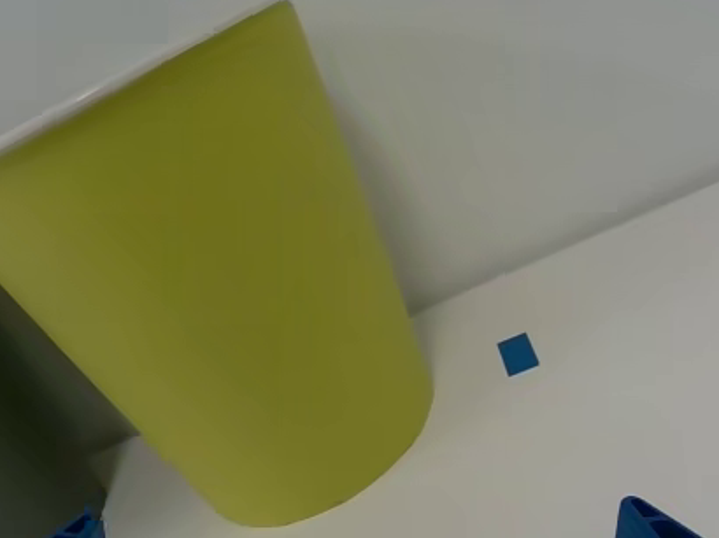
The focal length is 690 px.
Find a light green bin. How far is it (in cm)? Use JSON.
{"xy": [227, 291], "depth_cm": 29.4}
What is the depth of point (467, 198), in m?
0.473
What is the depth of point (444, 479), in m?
0.344
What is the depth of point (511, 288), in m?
0.476
